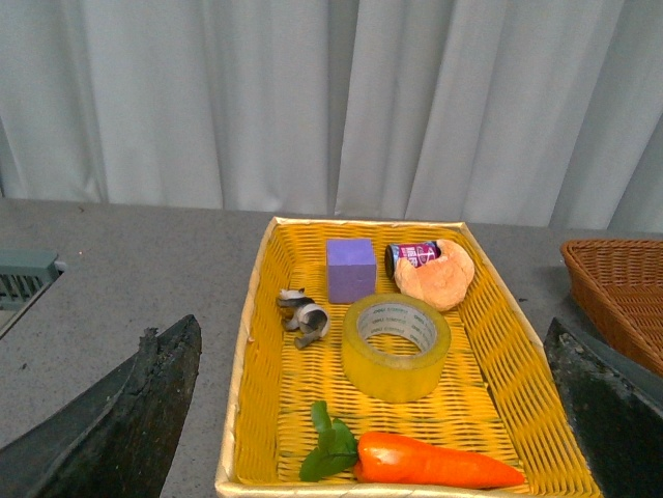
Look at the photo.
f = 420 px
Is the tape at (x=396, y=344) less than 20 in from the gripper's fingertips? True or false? True
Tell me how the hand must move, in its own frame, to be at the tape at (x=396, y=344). 2.5 in right / 10.2 in down / 11.0 in forward
